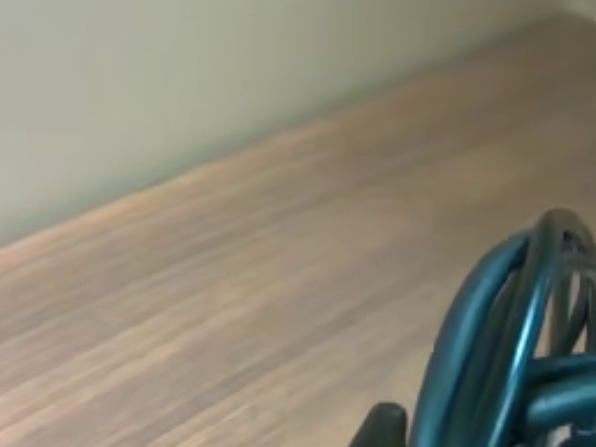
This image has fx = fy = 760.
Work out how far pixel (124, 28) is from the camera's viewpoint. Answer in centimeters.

About 61.5 cm

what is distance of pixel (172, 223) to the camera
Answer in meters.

About 0.655 m

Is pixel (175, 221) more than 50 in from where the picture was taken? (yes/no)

No

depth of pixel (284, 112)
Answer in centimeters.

About 75.9 cm

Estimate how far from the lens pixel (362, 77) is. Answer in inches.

About 31.3 in

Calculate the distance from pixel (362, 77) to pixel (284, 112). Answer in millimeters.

About 100 mm

